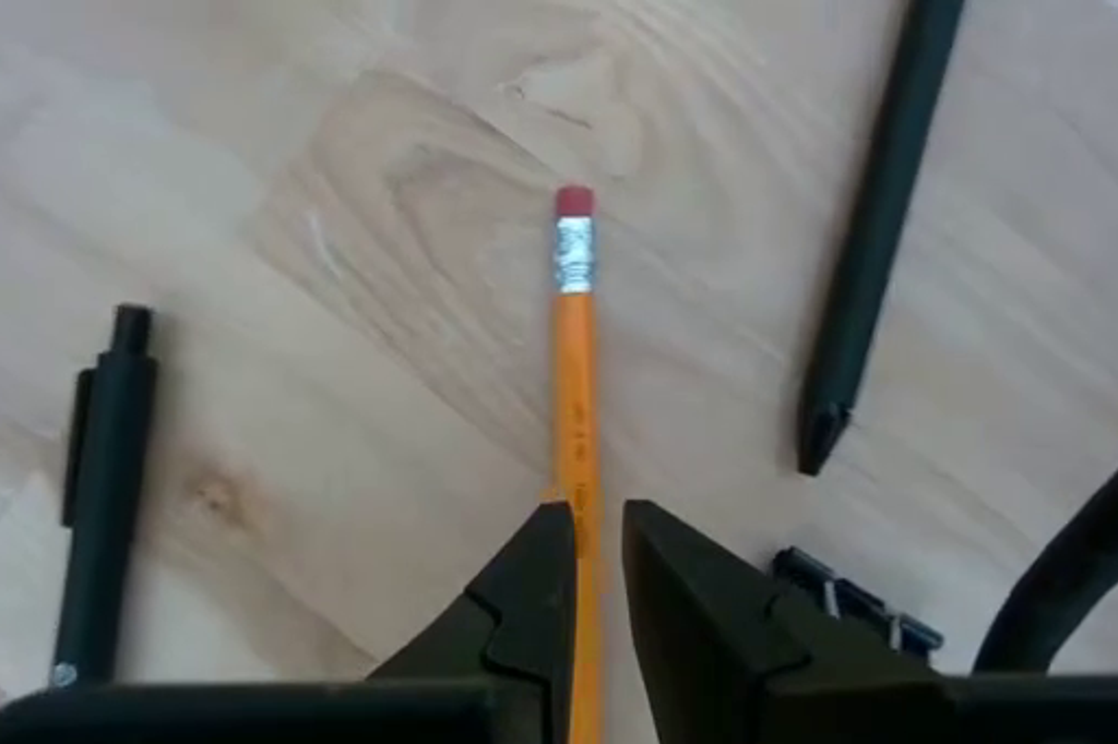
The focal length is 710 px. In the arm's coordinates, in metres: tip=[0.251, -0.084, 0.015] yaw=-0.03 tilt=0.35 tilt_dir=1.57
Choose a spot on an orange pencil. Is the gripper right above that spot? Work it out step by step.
Orange pencil: at (577, 446)
Spot straight below the gripper: (583, 501)
Gap right in the picture ≈ -0.001 m
Gap up in the picture ≈ 0.010 m
Picture right, in the arm's axes = (cos(yaw), sin(yaw)) = (cos(-0.03), sin(-0.03)) = (1.000, -0.030)
Picture up, in the arm's axes = (-sin(yaw), cos(yaw)) = (0.030, 1.000)
Move = gap right × picture right + gap up × picture up = -0.001 × (1.000, -0.030) + 0.010 × (0.030, 1.000) = (-0.001, 0.010) m
New position = tip + move = (0.251, -0.084) + (-0.001, 0.010) = (0.250, -0.074) m
Length of the move = √((-0.001)² + 0.010²) = 0.010 m
Lined up (within 0.02 m)? 0.010 < 0.02, so yes
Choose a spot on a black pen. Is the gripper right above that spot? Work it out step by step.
Black pen: at (883, 236)
Spot straight below the gripper: (583, 501)
Gap right in the picture ≈ 0.056 m
Gap up in the picture ≈ 0.049 m
Picture right, in the arm's axes = (cos(yaw), sin(yaw)) = (cos(-0.03), sin(-0.03)) = (1.000, -0.030)
Picture up, in the arm's axes = (-sin(yaw), cos(yaw)) = (0.030, 1.000)
Move = gap right × picture right + gap up × picture up = 0.056 × (1.000, -0.030) + 0.049 × (0.030, 1.000) = (0.057, 0.047) m
New position = tip + move = (0.251, -0.084) + (0.057, 0.047) = (0.308, -0.037) m
Length of the move = √(0.057² + 0.047²) = 0.074 m
Lined up (within 0.02 m)? 0.074 ≥ 0.02, so no
